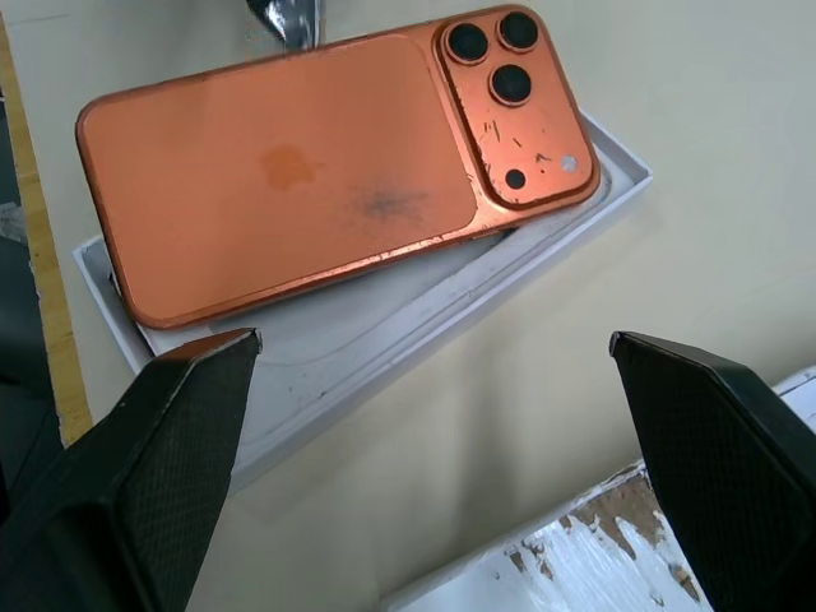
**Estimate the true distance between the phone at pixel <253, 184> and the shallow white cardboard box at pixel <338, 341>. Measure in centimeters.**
5.5 centimeters.

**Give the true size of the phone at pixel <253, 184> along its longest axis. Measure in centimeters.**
15.1 centimeters.

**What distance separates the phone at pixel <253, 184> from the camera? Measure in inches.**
5.9 inches.

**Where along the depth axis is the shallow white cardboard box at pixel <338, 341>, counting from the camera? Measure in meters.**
0.163 meters.

